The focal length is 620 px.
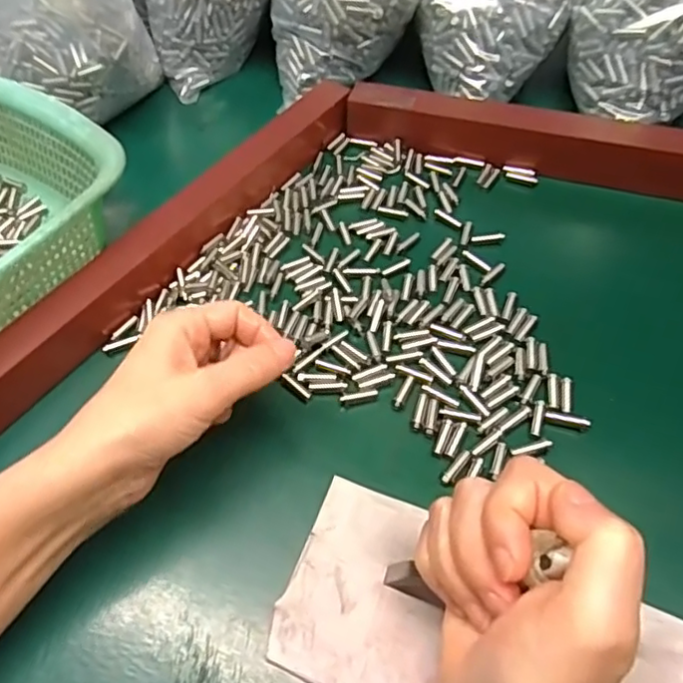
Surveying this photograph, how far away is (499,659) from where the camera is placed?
213 millimetres

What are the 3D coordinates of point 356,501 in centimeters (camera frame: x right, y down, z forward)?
(0.6, 7.7, 31.7)

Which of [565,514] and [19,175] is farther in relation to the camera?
[19,175]

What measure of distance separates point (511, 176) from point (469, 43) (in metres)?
0.105

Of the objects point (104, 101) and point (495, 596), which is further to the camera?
point (104, 101)

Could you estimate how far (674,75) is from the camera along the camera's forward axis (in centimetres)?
43.2

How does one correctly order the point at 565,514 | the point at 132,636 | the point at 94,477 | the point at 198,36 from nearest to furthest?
1. the point at 565,514
2. the point at 94,477
3. the point at 132,636
4. the point at 198,36

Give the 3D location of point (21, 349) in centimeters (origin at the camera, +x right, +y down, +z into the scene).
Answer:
(-17.5, 0.4, 32.2)

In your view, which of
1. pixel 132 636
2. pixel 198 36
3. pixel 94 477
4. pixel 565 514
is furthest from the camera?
pixel 198 36

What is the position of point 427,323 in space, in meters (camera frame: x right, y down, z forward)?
(0.049, -0.012, 0.377)

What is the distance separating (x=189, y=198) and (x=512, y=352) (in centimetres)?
21.8

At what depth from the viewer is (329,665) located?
277 mm

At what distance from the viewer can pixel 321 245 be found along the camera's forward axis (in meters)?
0.413

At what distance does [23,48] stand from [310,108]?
217mm

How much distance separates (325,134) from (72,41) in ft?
0.662

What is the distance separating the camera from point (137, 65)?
46.0 centimetres

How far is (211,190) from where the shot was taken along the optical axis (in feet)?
1.301

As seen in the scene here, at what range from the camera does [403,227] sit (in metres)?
0.426

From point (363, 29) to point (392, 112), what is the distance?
2.83 inches

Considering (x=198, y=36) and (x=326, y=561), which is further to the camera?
(x=198, y=36)

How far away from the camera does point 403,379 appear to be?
1.165 feet

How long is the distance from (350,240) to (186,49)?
0.787ft

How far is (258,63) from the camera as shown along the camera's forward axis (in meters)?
0.539
